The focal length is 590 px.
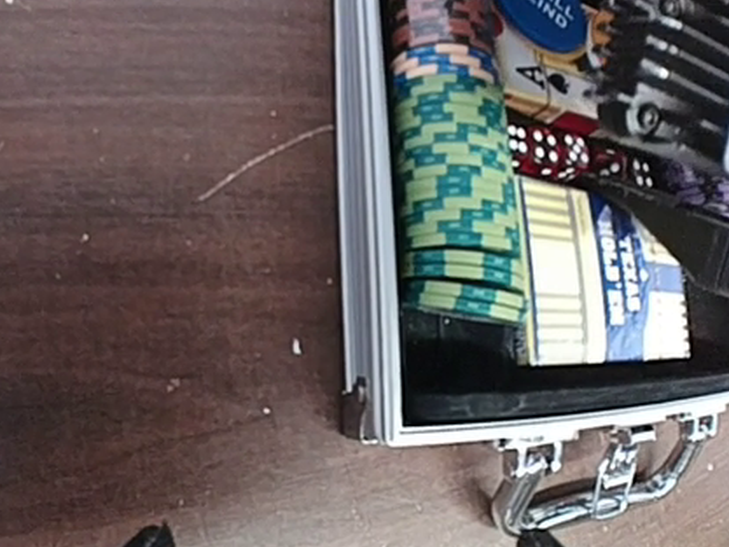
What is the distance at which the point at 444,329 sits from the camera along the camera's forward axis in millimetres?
186

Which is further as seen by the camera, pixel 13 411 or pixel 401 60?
pixel 401 60

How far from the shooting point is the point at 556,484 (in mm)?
207

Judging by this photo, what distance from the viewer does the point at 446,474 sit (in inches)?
7.48

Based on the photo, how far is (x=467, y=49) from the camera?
175 mm

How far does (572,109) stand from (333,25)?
99 millimetres

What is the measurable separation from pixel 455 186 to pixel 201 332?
85mm

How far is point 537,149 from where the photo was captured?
21.2 centimetres

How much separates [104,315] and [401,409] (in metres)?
0.09

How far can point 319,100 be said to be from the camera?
0.20 m

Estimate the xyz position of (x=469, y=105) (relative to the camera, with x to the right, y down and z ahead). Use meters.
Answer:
(0.032, -0.050, 0.171)

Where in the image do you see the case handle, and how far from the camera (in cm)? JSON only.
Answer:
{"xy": [586, 476], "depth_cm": 21.4}

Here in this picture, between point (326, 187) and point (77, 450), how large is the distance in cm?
11.4

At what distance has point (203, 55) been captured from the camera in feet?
0.61

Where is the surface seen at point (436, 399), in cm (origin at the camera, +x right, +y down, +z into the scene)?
(1.9, 3.4, 15.5)

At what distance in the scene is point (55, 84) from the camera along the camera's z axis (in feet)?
0.53

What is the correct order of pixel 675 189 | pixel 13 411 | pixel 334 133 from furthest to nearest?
pixel 675 189 → pixel 334 133 → pixel 13 411

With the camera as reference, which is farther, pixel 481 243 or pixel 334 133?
pixel 334 133
